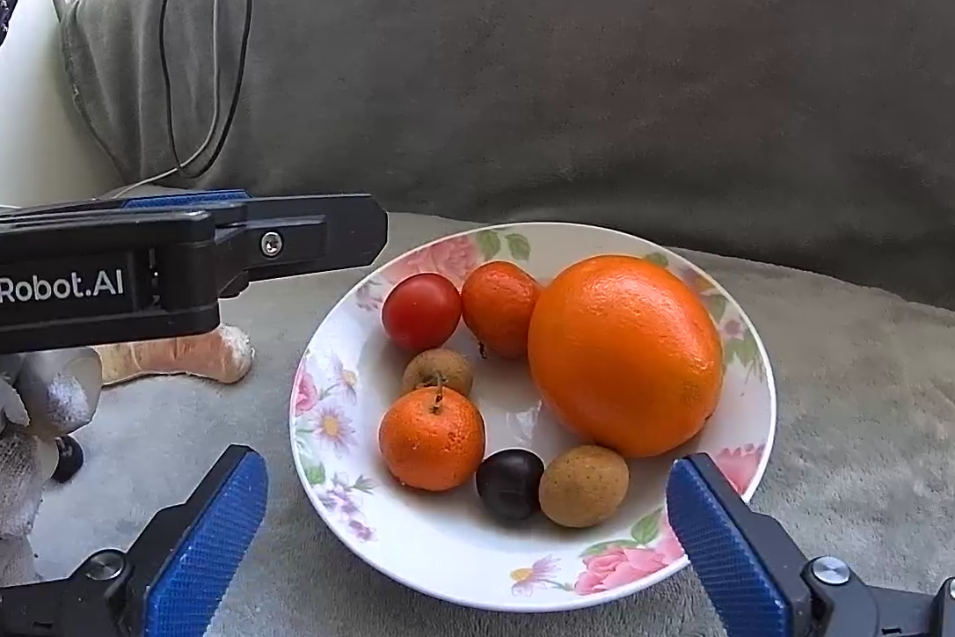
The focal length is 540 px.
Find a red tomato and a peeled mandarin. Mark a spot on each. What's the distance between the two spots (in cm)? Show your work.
Red tomato: at (422, 311), depth ≈ 21.2 cm
Peeled mandarin: at (178, 355), depth ≈ 25.4 cm
Gap across the image ≈ 13.4 cm
Depth gap = 25.4 − 21.2 = 4.2 cm
Distance = √(gap across the image² + depth gap²) = √(13.4² + 4.2²) = 14.0 cm
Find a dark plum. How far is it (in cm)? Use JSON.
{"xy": [510, 485], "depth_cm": 17.2}
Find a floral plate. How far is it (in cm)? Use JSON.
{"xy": [372, 545], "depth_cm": 15.1}
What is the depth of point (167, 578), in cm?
6.6
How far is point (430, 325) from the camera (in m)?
0.213
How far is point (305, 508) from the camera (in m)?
0.193
